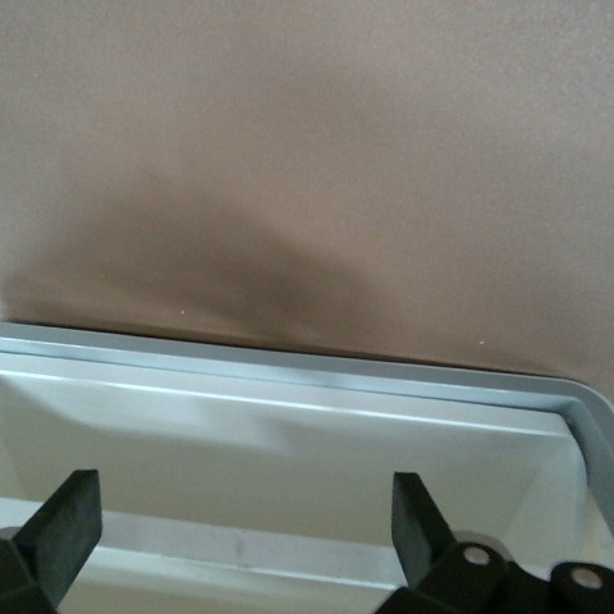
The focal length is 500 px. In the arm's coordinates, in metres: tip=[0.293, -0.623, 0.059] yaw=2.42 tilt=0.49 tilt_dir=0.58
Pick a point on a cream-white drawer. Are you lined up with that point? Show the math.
Cream-white drawer: at (248, 366)
Spot straight below the gripper: (246, 499)
Offset right in the picture ≈ -0.008 m
Offset up in the picture ≈ 0.014 m
Picture right, in the arm's axes = (cos(yaw), sin(yaw)) = (cos(2.42), sin(2.42)) = (-0.751, 0.661)
Picture up, in the arm's axes = (-sin(yaw), cos(yaw)) = (-0.661, -0.751)
Move = offset right × picture right + offset up × picture up = -0.008 × (-0.751, 0.661) + 0.014 × (-0.661, -0.751) = (-0.003, -0.016) m
New position = tip + move = (0.293, -0.623) + (-0.003, -0.016) = (0.290, -0.639) m
Distance to move = √((-0.003)² + (-0.016)²) = 0.016 m
Lined up (within 0.02 m)? 0.016 < 0.02, so yes
